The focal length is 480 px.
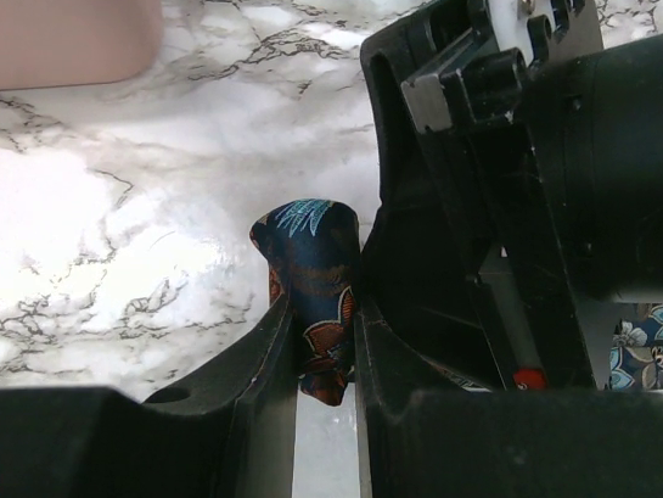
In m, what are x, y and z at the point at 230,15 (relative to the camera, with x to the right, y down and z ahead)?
(-0.044, -0.101, 0.206)

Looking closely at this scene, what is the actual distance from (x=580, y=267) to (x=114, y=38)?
158 millimetres

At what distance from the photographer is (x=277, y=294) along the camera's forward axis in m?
0.136

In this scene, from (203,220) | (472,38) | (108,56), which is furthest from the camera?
(203,220)

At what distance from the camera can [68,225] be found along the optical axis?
7.28 inches

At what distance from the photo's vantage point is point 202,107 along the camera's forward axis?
19.9 cm

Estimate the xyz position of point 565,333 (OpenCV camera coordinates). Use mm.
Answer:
(47, 17, 94)

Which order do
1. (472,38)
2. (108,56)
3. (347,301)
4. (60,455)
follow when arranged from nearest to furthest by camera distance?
1. (60,455)
2. (472,38)
3. (347,301)
4. (108,56)

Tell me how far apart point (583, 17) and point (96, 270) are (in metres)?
0.179

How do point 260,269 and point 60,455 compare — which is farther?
point 260,269

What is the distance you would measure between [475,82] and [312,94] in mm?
147

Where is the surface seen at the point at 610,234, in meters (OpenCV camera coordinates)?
(0.052, -0.003, 0.087)

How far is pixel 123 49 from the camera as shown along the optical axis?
16.9 centimetres

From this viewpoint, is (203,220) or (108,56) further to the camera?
(203,220)

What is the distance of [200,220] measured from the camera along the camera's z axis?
0.637ft

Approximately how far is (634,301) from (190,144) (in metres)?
0.166

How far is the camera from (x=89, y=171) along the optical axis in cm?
18.8

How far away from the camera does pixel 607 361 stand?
0.348ft

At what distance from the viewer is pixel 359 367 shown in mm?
89

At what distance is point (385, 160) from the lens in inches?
4.39

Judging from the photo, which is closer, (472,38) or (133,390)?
(472,38)

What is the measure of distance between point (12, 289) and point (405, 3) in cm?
20.7

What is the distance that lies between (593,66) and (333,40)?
145mm
